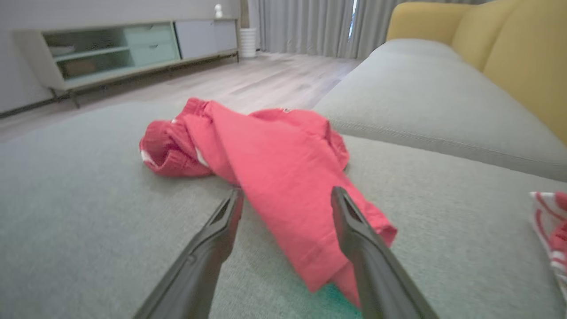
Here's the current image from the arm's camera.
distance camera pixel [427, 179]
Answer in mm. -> Around 235 mm.
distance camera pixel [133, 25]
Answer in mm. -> Around 1639 mm.
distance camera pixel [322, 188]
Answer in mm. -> Around 144 mm.
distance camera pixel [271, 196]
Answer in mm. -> Around 142 mm.
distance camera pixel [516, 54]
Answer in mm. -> Around 785 mm.
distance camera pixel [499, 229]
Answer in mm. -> Around 178 mm.
